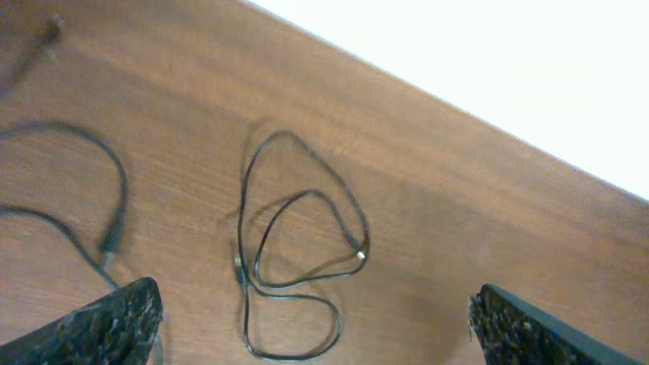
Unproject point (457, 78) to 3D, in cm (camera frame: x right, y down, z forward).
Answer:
(17.7, -14.0, 43.9)

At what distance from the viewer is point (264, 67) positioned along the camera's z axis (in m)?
0.378

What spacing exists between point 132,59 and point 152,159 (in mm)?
106

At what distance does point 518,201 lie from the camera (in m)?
0.481

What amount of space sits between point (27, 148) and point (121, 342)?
0.957 feet

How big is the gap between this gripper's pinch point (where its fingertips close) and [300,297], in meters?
0.249

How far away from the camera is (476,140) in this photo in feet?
1.570

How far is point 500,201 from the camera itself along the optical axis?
0.466 m

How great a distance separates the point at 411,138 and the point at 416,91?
0.074 metres

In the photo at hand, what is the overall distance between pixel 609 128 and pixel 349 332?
456 mm

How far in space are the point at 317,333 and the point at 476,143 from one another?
34.2cm

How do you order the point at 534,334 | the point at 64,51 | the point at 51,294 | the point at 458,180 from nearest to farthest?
1. the point at 534,334
2. the point at 51,294
3. the point at 64,51
4. the point at 458,180

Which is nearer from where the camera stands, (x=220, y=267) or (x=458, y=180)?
(x=220, y=267)

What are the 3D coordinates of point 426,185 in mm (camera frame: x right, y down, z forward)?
(130, 2, 424)

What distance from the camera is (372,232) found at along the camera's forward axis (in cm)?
37.8

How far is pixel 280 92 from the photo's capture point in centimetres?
37.8

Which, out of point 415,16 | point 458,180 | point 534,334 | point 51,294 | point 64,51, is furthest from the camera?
point 458,180

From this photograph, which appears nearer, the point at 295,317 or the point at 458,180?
the point at 295,317

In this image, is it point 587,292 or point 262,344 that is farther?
point 587,292

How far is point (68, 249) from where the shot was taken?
26.8 centimetres

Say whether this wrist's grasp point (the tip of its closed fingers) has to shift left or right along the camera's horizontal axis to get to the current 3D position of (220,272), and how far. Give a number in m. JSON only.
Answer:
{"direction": "left", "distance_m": 0.097}

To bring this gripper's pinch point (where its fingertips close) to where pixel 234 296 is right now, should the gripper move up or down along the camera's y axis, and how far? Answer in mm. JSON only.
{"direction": "down", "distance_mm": 72}

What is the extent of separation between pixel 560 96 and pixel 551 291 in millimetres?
268

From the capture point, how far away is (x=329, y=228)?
1.178 feet

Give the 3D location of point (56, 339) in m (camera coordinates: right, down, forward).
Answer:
(-0.050, 0.029, 0.061)

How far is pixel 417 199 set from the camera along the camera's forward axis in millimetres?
413

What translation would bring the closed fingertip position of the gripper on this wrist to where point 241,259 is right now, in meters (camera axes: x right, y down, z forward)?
(-0.079, 0.039, 0.222)
